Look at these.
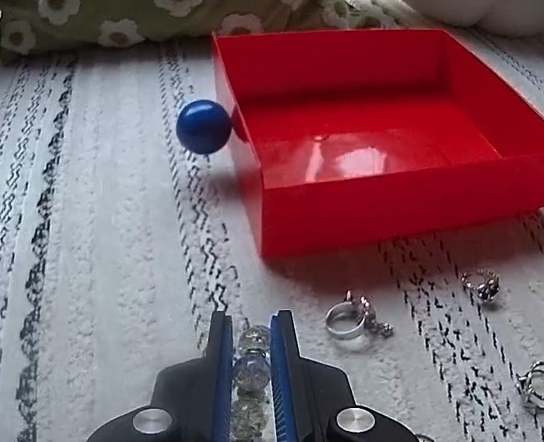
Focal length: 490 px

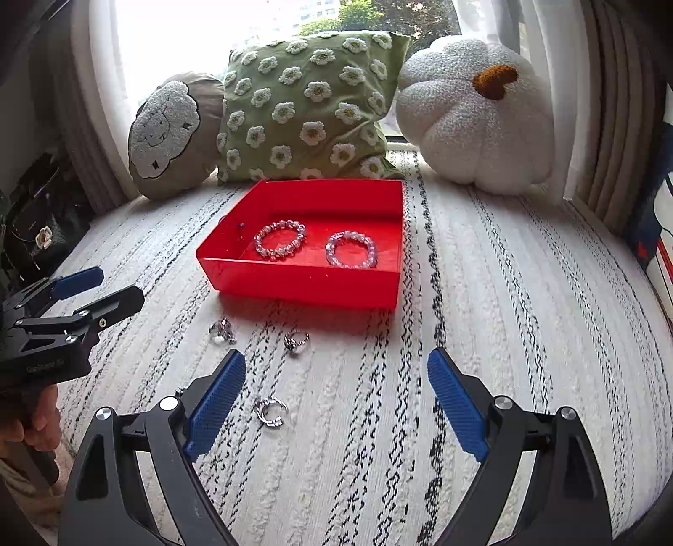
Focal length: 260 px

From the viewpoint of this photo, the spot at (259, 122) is 16.2 inches away.
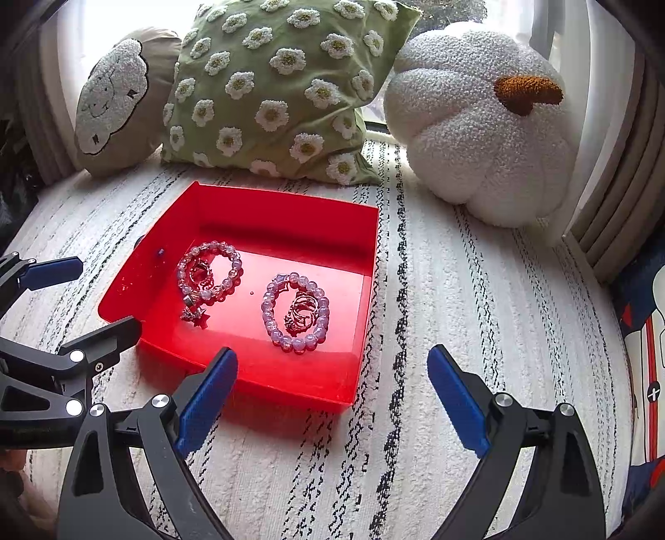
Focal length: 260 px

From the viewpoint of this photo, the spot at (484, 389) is 2.9 inches away.
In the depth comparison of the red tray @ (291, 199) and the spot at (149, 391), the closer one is the spot at (149, 391).
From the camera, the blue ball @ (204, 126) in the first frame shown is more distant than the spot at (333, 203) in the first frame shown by 1.7 inches.
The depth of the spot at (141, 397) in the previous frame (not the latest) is 7.2 inches.
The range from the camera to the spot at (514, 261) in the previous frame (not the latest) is 10.3 inches.
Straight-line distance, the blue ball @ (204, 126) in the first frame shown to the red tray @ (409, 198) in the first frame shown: 4.9 inches.
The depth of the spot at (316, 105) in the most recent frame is 10.8 inches.
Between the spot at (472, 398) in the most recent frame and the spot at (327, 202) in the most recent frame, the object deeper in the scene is the spot at (327, 202) in the most recent frame.
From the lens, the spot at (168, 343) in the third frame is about 7.3 inches away.
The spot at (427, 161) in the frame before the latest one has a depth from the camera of 16.4 inches.
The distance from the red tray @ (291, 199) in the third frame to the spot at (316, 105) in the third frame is 5.9 inches.
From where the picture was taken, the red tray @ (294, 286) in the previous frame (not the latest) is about 9.1 inches away.
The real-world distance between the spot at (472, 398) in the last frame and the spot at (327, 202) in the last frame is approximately 8.1 inches.
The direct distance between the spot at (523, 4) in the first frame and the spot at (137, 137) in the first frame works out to 17.5 inches.
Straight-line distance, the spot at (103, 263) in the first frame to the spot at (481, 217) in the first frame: 8.7 inches.
